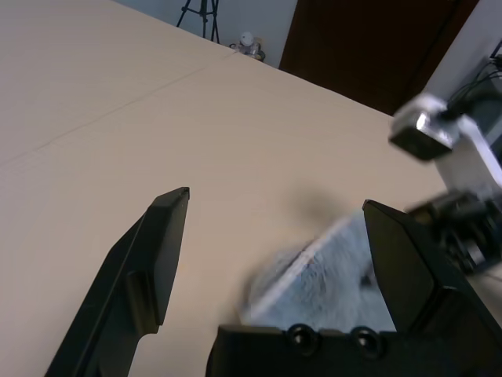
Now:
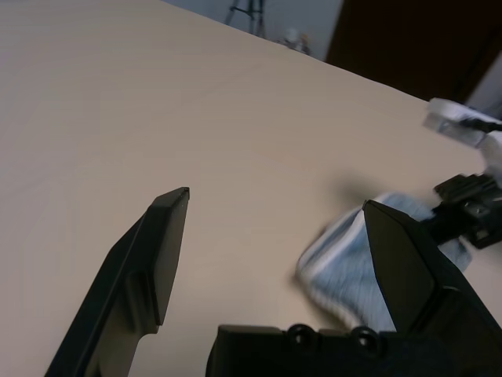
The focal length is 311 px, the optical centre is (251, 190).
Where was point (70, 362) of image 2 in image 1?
on the gripper
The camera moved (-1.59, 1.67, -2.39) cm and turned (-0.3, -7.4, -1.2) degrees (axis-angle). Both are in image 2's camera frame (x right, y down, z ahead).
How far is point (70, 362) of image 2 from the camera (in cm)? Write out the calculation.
Same point in image 1: it moves with the camera, so can't triangulate
Estimated depth ≈ 5.8 cm
